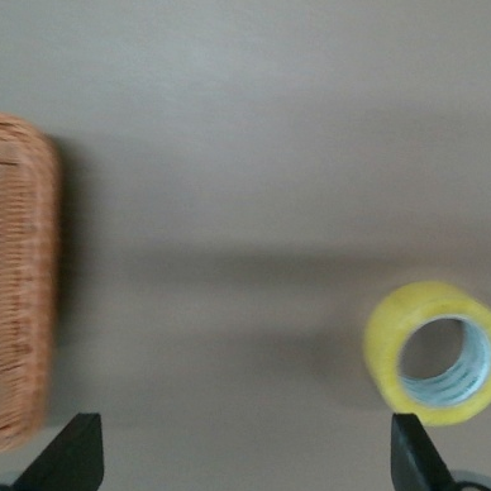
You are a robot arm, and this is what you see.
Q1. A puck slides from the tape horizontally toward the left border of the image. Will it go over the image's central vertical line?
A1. yes

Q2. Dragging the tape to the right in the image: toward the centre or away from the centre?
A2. away from the centre

